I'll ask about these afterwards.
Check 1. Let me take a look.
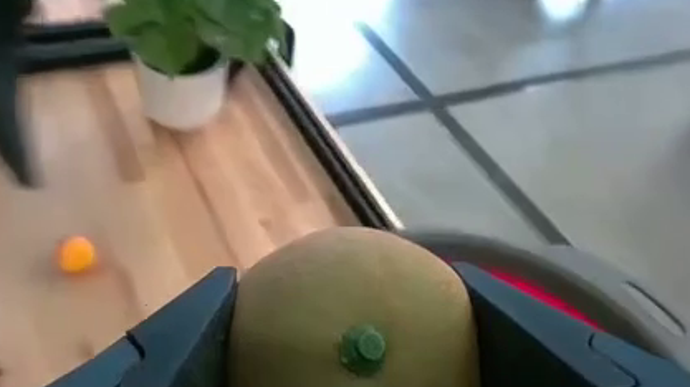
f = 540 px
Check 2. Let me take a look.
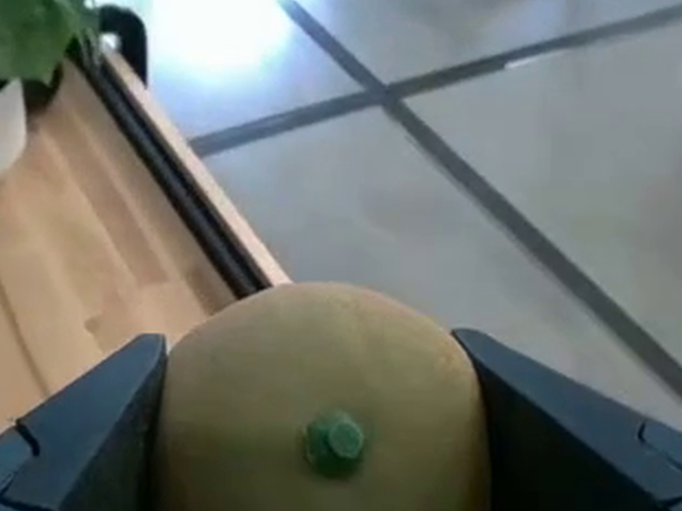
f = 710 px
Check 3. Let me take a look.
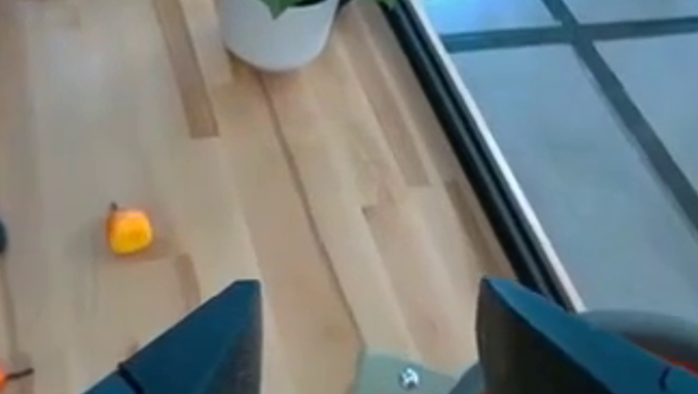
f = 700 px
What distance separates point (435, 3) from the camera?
The depth of point (435, 3) is 204 cm.
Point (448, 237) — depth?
In camera coordinates, point (448, 237) has a depth of 53 cm.
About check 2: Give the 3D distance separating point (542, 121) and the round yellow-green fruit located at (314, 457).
The vector from point (542, 121) to the round yellow-green fruit located at (314, 457) has a length of 221 cm.
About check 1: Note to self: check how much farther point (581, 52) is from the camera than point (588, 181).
Seen from the camera, point (581, 52) lies further off than point (588, 181) by about 68 cm.
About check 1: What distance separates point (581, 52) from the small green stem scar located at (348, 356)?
A string stretched from point (581, 52) to the small green stem scar located at (348, 356) would measure 298 cm.
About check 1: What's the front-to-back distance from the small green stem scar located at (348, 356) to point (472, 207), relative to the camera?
Along the optical axis, point (472, 207) is offset behind the small green stem scar located at (348, 356) by 175 cm.
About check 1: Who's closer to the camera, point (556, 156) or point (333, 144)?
Out of point (556, 156) and point (333, 144), closest to the camera is point (333, 144).
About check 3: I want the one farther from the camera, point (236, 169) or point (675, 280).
Between point (236, 169) and point (675, 280), the greater distance from the camera belongs to point (675, 280).
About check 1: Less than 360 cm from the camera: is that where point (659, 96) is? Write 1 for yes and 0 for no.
1
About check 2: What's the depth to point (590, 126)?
The image puts point (590, 126) at a depth of 220 cm.
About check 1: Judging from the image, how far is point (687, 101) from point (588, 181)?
The straight-line distance between point (687, 101) and point (588, 181) is 95 cm.
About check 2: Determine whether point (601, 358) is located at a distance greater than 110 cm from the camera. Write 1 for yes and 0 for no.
1
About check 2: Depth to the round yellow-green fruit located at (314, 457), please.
The round yellow-green fruit located at (314, 457) sits 8 cm from the camera.
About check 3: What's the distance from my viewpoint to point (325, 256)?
Looking through the camera, point (325, 256) is about 50 cm away.
